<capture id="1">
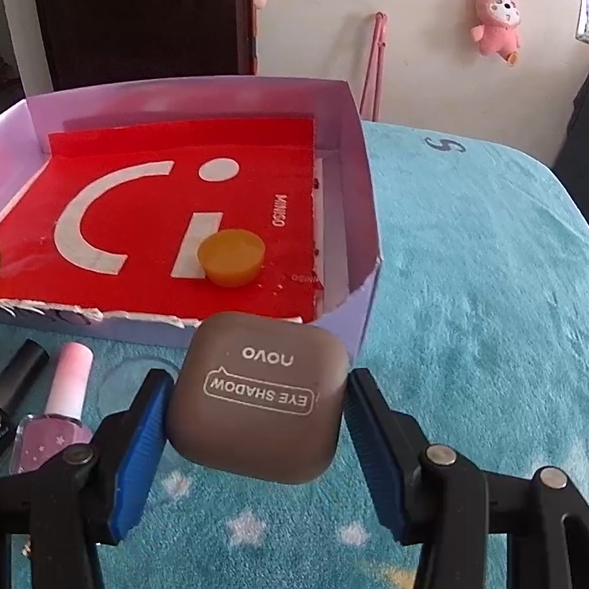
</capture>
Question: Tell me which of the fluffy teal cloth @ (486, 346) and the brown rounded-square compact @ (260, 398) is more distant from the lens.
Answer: fluffy teal cloth

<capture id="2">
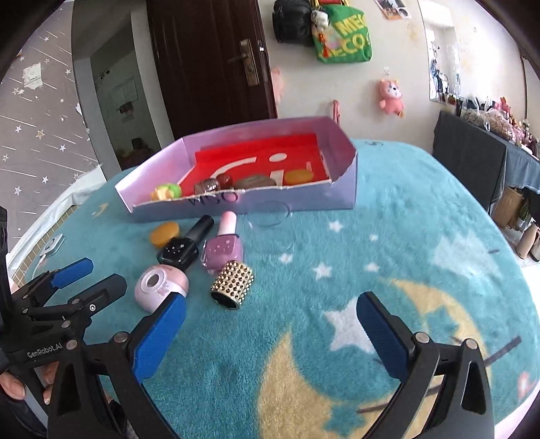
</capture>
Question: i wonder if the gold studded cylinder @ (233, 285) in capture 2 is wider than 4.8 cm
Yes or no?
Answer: no

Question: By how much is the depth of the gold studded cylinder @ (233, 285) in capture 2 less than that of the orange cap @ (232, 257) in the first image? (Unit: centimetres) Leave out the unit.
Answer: 8

